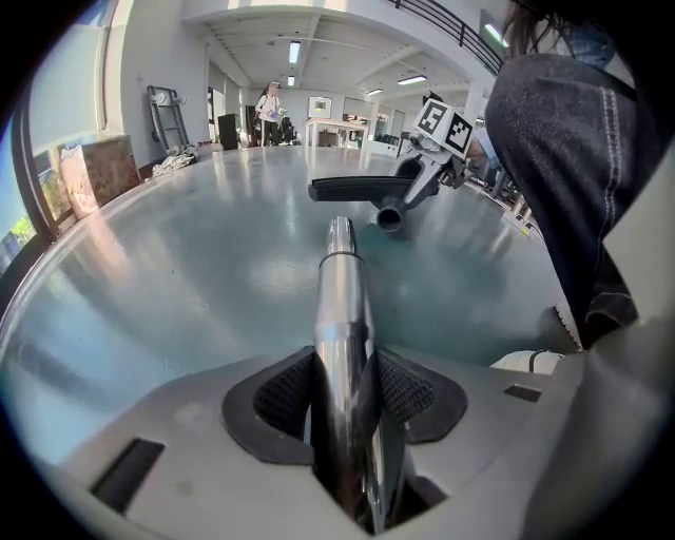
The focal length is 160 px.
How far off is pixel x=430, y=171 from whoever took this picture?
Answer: Roughly 0.226 metres.
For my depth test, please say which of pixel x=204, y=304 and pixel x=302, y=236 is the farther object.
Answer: Pixel x=302, y=236.
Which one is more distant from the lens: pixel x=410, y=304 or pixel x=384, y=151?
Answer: Pixel x=384, y=151.
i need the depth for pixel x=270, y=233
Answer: Roughly 0.214 metres.
